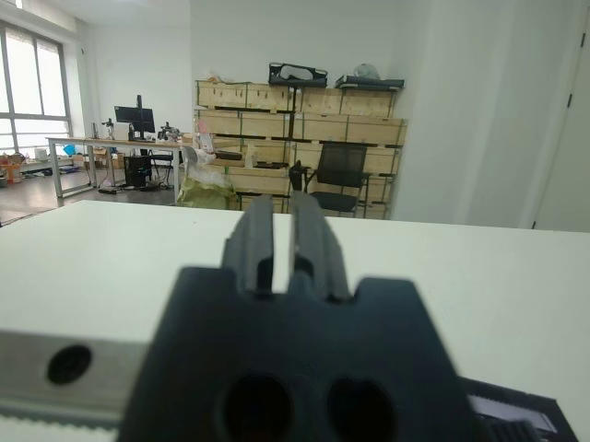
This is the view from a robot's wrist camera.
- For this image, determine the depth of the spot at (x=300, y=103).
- I'd say 2.5 m.
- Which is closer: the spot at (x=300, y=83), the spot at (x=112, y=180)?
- The spot at (x=300, y=83) is closest.
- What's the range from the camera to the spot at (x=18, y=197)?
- I'd say 2.9 m.
